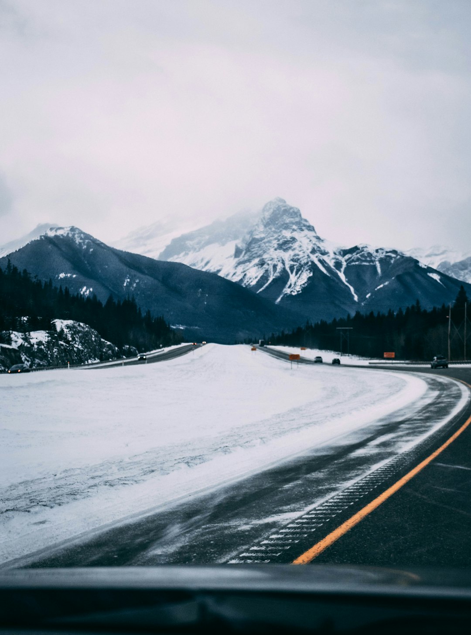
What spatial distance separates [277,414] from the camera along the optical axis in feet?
63.8

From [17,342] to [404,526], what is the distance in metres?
74.0

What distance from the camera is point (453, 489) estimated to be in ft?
23.1

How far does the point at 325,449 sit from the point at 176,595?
958 centimetres

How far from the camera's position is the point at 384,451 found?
10141mm

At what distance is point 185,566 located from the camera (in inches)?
93.5

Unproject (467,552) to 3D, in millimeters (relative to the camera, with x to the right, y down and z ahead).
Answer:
(2257, 2289, 4559)

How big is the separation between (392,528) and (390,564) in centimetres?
115

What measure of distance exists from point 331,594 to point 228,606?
400mm

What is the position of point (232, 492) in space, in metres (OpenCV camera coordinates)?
(-0.05, 2.74, 7.36)

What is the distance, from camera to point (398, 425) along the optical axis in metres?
14.3

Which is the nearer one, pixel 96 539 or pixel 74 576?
pixel 74 576

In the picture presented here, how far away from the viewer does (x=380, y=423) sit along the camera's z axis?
15023mm

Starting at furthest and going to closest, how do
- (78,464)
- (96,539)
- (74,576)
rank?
(78,464), (96,539), (74,576)

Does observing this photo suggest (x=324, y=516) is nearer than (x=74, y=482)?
Yes

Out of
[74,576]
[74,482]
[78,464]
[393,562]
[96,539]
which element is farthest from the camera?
[78,464]

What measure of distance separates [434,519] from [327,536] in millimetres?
1486

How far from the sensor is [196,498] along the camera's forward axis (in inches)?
279

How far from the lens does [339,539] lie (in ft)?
16.6

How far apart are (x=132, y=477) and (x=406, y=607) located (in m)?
7.75

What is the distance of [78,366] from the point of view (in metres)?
71.1

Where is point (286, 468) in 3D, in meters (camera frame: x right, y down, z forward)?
(0.98, 2.89, 8.94)

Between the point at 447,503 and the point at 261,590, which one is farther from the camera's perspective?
the point at 447,503
